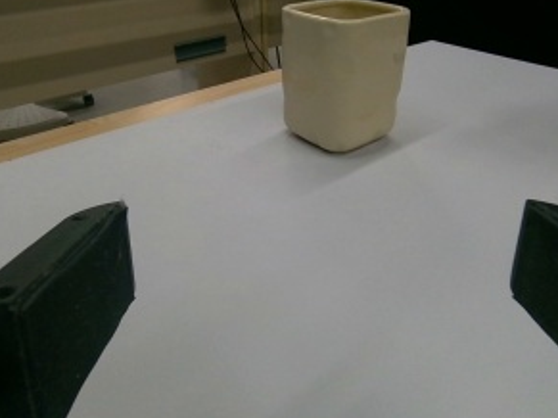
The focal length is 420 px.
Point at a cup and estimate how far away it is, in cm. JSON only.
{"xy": [344, 71], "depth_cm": 30.6}
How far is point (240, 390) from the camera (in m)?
0.180
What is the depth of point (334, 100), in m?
0.321
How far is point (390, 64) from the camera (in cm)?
32.4
